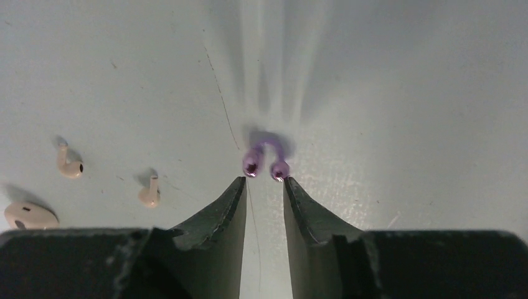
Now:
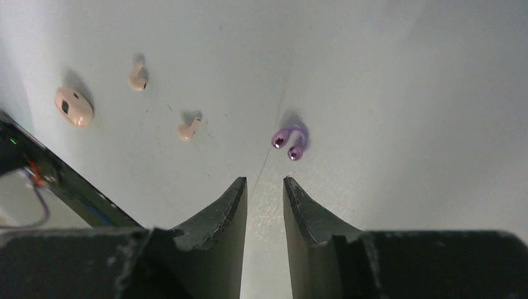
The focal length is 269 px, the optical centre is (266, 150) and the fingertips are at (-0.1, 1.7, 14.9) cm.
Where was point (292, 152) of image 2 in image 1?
[275, 171]
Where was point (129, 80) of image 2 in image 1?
[60, 170]
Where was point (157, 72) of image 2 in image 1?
[86, 148]
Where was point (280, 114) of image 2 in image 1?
[237, 133]
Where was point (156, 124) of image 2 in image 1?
[118, 200]
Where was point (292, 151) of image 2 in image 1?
[274, 170]
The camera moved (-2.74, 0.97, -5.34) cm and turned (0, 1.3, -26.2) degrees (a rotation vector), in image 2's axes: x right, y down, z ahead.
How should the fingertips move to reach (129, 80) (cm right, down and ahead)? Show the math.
In image 1: (60, 170)
Lens distortion: small
Without the rotation = (60, 170) rotated by (0, -1.3, 26.2) degrees = (63, 74)
Parallax in x = 63 − 129 = -66 px
Pixels from centre = 63 − 266 = -203 px
Depth = (focal length × move right − pixels from centre × move ahead) / parallax = (269 × (-2.74) − (-203) × (-5.34)) / (-66) = (-737.06 − 1084.02) / (-66) = -1821.08 / (-66) = 27.6 cm
Right of the camera ≈ -14.2 cm
Down from the camera ≈ -7.3 cm
Offset = (right, down, depth) − fingertips = (-14.2, -7.3, 27.6) − (-0.1, 1.7, 14.9) = (-14.1, -9.0, 12.7) cm
Is that point where the fingertips would close? no
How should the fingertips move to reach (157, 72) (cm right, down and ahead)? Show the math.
In image 1: (86, 148)
Lens distortion: small
Without the rotation = (86, 148) rotated by (0, -1.3, 26.2) degrees = (97, 66)
Parallax in x = 97 − 157 = -60 px
Pixels from centre = 97 − 266 = -169 px
Depth = (focal length × move right − pixels from centre × move ahead) / parallax = (269 × (-2.74) − (-169) × (-5.34)) / (-60) = (-737.06 − 902.46) / (-60) = -1639.52 / (-60) = 27.3 cm
Right of the camera ≈ -11.2 cm
Down from the camera ≈ -8.0 cm
Offset = (right, down, depth) − fingertips = (-11.2, -8.0, 27.3) − (-0.1, 1.7, 14.9) = (-11.1, -9.7, 12.4) cm
Is that point where the fingertips would close? no
